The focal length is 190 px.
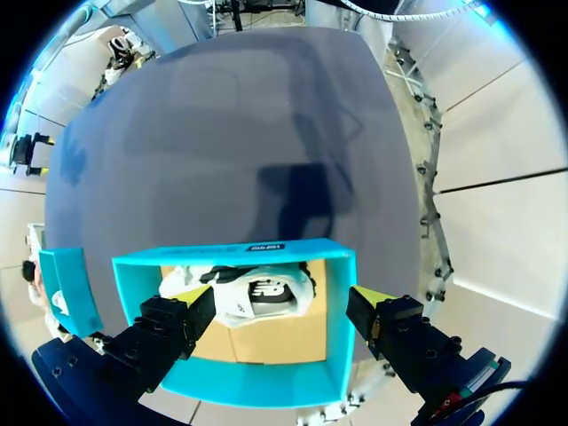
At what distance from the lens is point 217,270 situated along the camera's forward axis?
0.943 ft

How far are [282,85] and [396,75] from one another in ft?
5.523

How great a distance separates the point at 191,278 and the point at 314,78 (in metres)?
0.501

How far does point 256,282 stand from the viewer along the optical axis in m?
0.303

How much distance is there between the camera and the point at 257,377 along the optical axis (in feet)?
0.961

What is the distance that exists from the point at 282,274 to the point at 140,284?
27.9cm

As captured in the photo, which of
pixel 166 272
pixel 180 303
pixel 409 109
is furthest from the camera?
pixel 409 109

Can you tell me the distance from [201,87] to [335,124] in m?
0.343

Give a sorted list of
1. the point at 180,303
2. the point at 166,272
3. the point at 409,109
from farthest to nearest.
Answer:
the point at 409,109 > the point at 166,272 > the point at 180,303

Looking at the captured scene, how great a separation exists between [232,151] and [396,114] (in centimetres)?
40.4

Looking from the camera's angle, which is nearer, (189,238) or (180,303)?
(180,303)

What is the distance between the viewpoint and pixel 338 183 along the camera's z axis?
0.351 metres

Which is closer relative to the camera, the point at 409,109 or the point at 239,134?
the point at 239,134

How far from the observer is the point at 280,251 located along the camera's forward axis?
0.240 m

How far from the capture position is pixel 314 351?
1.116 ft

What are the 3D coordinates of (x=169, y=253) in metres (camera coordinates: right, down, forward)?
(-0.184, 0.059, 0.264)

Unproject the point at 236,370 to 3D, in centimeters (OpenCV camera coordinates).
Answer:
(-10.5, 34.9, 31.3)

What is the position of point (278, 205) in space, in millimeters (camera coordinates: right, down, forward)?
(-8, -22, 350)

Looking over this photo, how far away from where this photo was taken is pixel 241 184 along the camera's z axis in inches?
13.84

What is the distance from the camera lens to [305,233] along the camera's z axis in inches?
13.74

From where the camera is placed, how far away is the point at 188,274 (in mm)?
282

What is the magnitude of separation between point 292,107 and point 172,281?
16.15 inches
